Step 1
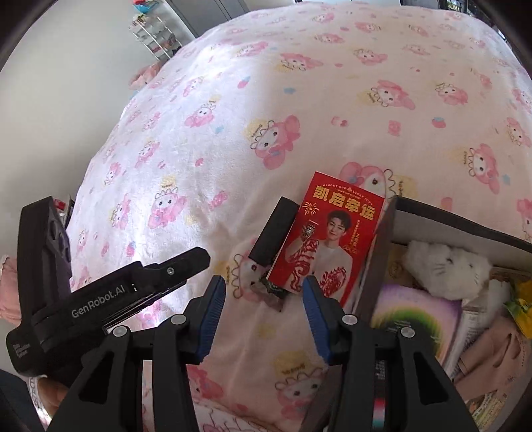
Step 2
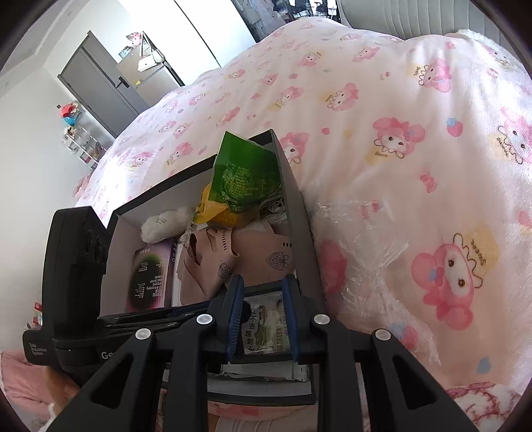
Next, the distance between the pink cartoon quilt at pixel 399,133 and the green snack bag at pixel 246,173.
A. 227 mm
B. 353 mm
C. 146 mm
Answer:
A
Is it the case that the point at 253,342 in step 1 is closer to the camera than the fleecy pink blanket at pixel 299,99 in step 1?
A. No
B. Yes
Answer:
B
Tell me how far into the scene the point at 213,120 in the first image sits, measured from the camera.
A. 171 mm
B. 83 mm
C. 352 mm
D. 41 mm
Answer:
C
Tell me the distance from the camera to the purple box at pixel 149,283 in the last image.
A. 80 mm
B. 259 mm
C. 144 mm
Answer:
B
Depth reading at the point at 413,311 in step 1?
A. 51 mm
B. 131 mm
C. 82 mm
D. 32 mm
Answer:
B
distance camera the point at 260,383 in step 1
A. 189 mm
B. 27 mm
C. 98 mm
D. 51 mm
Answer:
A
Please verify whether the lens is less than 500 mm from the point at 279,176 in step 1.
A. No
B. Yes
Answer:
B
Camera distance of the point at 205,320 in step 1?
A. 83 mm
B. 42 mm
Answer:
A
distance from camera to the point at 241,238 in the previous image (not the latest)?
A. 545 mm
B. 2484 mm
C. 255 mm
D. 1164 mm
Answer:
C
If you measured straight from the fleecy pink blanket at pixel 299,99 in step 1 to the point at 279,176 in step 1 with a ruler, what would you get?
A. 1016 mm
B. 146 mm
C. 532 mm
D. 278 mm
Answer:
B
